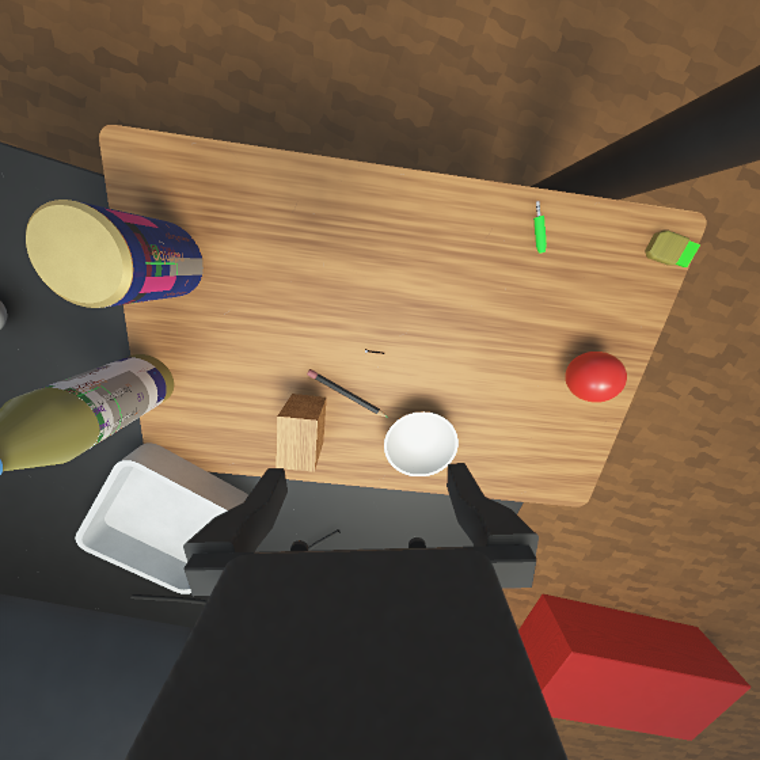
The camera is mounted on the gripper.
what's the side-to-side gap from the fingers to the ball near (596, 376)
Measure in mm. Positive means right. +231
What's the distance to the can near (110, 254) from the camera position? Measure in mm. 226
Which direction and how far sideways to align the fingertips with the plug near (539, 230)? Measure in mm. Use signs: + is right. +167
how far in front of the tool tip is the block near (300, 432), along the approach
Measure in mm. 176
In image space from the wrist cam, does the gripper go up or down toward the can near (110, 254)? up
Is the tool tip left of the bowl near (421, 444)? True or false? true
